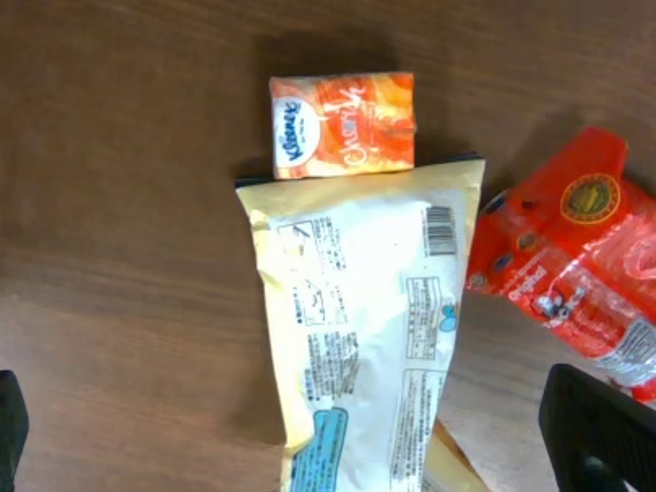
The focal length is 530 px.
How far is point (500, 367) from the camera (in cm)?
32.7
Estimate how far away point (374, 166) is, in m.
0.28
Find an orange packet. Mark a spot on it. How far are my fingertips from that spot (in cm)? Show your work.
Where the fingertips would meet: pixel (281, 397), depth ≈ 9.5 cm
Orange packet: pixel (345, 122), depth ≈ 27.4 cm
Forward = object depth - fingertip depth = 27.4 - 9.5 = 17.9 cm
Right of the fingertips ≈ 3.1 cm
Down from the fingertips ≈ -7.9 cm
Total distance = √(forward² + right² + down²) = √(17.9² + 3.1² + (-7.9)²) = 19.8 cm
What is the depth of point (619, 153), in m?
0.29
